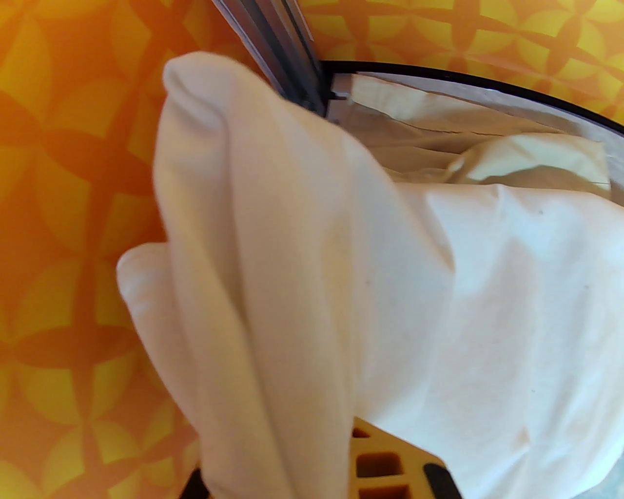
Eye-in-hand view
**Estimate how far from the lens pixel (100, 203) is. I need it in centimetres.**
10.7 cm

**Of pixel (551, 268) and pixel (457, 110), which lies nearer to the camera?**
pixel (551, 268)

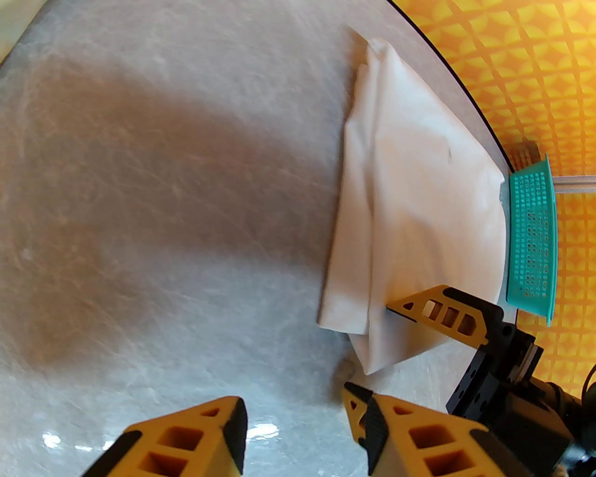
**Estimate how far from the lens pixel (545, 249) is. I need it in centimetres.**
43.3 cm

**Of pixel (87, 199) and pixel (468, 18), which lies nearer to the camera?**
pixel (87, 199)

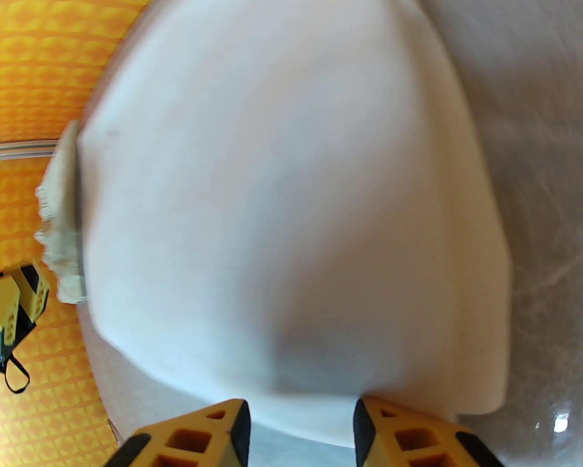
**Estimate how far from the lens pixel (290, 370) is. I need it in centimetres.**
11.8 cm

**Of pixel (232, 274) and pixel (158, 356), which lies nearer to the camera?**
pixel (232, 274)

